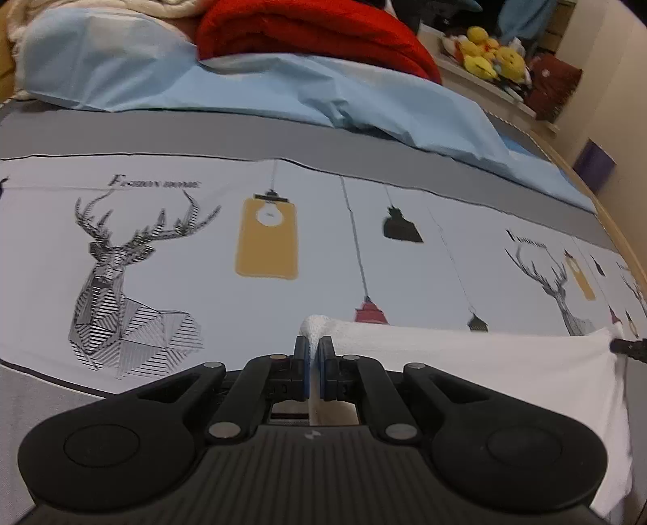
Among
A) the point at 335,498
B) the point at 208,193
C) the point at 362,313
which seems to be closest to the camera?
the point at 335,498

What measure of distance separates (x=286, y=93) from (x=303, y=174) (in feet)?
0.807

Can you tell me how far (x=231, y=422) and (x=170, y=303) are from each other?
21.3 cm

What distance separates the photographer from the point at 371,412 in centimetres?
7.1

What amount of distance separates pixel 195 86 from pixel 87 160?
0.867ft

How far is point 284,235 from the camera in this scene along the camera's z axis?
1.062 feet

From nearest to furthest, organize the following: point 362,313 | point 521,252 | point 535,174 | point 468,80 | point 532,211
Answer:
point 362,313 < point 521,252 < point 532,211 < point 535,174 < point 468,80

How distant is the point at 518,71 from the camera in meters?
0.904

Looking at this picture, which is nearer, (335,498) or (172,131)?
(335,498)

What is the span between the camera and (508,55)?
0.882 meters

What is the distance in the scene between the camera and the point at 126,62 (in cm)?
41.0

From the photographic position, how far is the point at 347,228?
0.353m

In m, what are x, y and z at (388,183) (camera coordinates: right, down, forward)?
(0.116, -0.134, 0.437)

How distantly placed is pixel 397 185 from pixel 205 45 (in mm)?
483

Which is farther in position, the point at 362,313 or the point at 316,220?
the point at 316,220

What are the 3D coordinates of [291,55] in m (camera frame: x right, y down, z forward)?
(-0.039, -0.427, 0.487)

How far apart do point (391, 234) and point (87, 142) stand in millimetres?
507

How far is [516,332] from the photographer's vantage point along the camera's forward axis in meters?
0.307

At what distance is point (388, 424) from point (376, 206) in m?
0.358

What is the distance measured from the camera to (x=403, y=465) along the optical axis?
0.049 metres

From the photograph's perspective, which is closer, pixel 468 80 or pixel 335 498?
pixel 335 498

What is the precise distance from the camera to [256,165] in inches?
15.54

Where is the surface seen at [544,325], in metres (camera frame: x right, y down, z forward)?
(0.325, 0.074, 0.326)
